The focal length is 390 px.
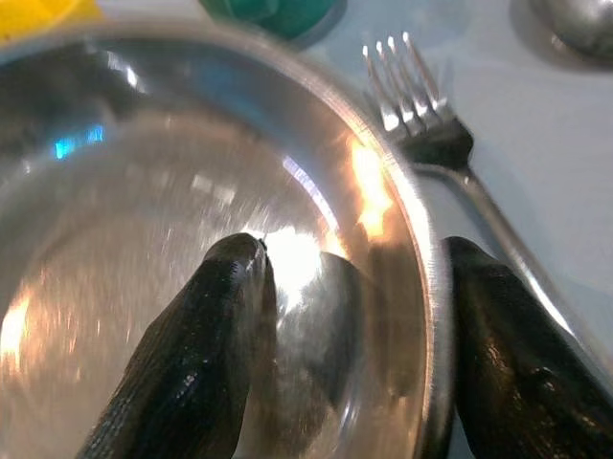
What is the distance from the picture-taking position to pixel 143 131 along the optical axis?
12.9cm

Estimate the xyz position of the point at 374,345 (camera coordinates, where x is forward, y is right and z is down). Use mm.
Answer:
(92, 16, 29)

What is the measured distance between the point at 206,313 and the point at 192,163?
7.2cm

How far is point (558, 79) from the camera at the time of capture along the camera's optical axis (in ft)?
0.414

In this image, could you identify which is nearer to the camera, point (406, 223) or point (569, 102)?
point (406, 223)

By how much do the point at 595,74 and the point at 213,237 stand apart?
13.1 centimetres

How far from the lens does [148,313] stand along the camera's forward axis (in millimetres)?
114

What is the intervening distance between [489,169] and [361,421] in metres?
0.079

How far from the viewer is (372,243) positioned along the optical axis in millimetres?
98

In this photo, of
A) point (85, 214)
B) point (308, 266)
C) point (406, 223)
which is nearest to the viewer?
point (406, 223)

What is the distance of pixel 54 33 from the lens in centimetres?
12.2

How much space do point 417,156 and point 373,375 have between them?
66mm

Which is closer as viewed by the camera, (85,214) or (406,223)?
(406,223)

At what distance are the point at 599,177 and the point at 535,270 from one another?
3.5 centimetres

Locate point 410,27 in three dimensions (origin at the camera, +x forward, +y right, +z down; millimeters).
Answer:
(161, 43, -81)

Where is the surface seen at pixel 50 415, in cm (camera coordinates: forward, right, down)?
(10.6, -7.0, 5.3)

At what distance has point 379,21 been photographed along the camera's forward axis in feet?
0.555

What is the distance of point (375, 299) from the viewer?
0.095 m

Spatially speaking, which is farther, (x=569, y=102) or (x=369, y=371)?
(x=569, y=102)

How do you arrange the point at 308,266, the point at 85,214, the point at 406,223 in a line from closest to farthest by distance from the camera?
the point at 406,223
the point at 308,266
the point at 85,214

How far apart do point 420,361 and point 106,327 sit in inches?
3.54

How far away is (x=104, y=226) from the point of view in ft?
0.418

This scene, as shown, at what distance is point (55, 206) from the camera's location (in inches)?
5.13
